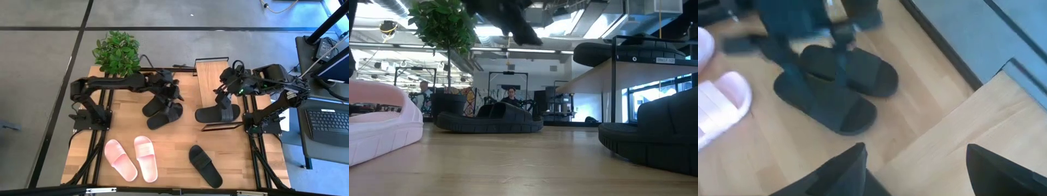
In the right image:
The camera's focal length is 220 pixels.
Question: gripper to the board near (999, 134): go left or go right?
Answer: Right.

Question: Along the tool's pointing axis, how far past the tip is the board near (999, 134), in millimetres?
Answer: 237 mm.

